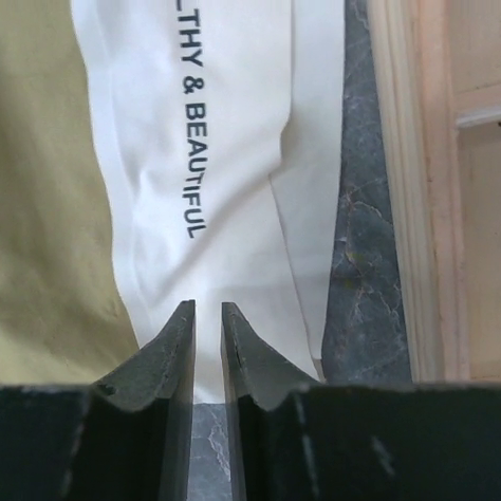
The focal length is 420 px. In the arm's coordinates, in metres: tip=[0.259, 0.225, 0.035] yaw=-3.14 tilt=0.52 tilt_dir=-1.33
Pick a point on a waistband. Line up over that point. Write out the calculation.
Waistband: at (195, 137)
Going straight down, the gripper lands at: (216, 283)
Error right in the image: about -0.008 m
Error up in the image: about 0.058 m
Image right, in the arm's axes = (cos(yaw), sin(yaw)) = (cos(-3.14), sin(-3.14)) = (-1.000, -0.002)
Image up, in the arm's axes = (-sin(yaw), cos(yaw)) = (0.002, -1.000)
Move = error right * image right + error up * image up = -0.008 * (-1.000, -0.002) + 0.058 * (0.002, -1.000) = (0.008, -0.058) m
Target = tip + move = (0.259, 0.225) + (0.008, -0.058) = (0.267, 0.167) m
Distance to move = sqrt(0.008^2 + (-0.058)^2) = 0.059 m
Already lined up (within 0.02 m)? 0.059 >= 0.02, so no
